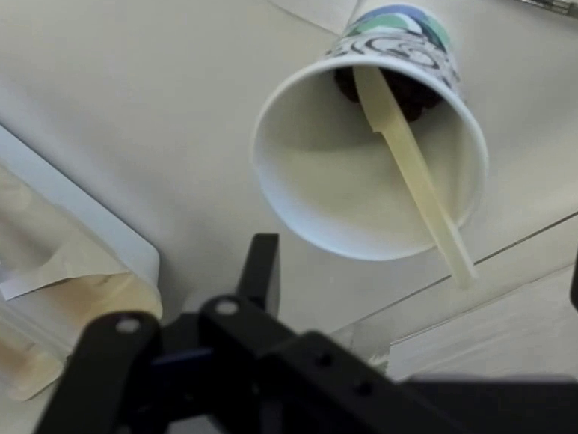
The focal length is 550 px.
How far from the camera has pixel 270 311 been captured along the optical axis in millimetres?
134

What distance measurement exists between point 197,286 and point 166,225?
0.201 feet

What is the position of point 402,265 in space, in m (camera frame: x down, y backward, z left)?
(0.033, -0.369, -0.077)

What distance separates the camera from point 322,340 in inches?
3.85

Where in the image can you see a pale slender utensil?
(419, 173)

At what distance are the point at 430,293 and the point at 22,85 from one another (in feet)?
0.994

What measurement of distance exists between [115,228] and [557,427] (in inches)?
13.67

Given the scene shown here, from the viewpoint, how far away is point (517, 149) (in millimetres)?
298

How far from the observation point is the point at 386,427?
0.074m

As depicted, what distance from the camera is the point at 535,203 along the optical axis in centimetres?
31.4

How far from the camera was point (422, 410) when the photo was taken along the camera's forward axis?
77 mm

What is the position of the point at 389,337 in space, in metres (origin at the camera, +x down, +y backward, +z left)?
(0.090, -0.410, -0.076)

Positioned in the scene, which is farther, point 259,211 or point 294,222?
point 259,211

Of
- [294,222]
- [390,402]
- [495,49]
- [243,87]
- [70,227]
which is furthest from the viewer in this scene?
[70,227]

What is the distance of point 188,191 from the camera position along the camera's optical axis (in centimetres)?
38.1

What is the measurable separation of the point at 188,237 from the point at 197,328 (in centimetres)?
29.7

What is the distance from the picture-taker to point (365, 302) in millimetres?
400

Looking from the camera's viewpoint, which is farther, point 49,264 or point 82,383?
point 49,264
